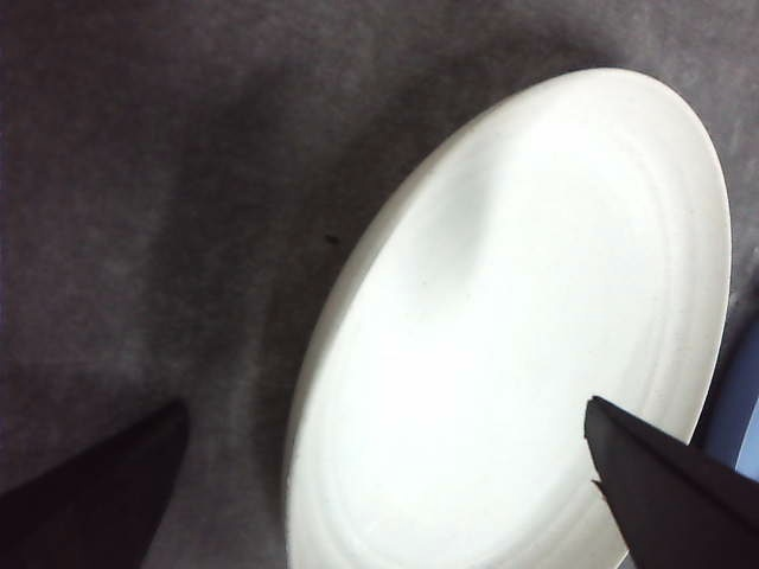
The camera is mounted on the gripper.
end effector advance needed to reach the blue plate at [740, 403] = 14.6 cm
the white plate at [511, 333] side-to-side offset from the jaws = right 4.1 cm
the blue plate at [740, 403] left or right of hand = right
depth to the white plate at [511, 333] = 18.5 cm
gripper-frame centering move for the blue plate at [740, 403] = right 18.9 cm, then down 9.1 cm
